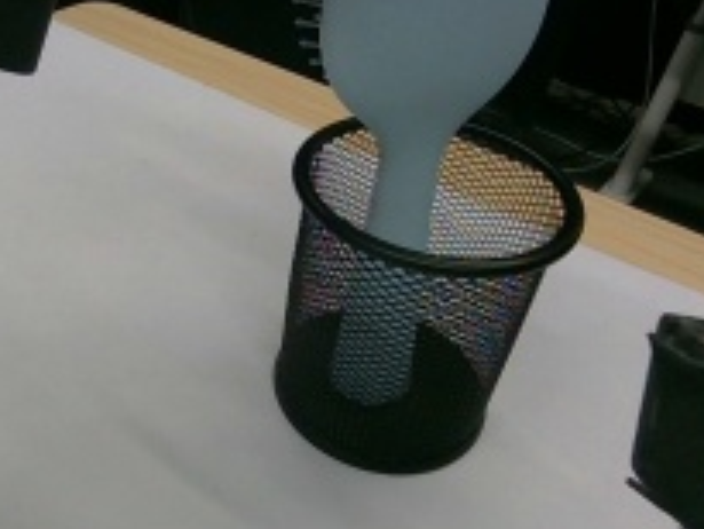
| front-most of the point at (142, 238), the point at (279, 365) | point at (279, 365) |
| straight-line distance the point at (279, 365) to the handle at (382, 321) (centimetres) | 7 |
| sensor-to-point at (406, 317) distance (centimetres) | 23 |
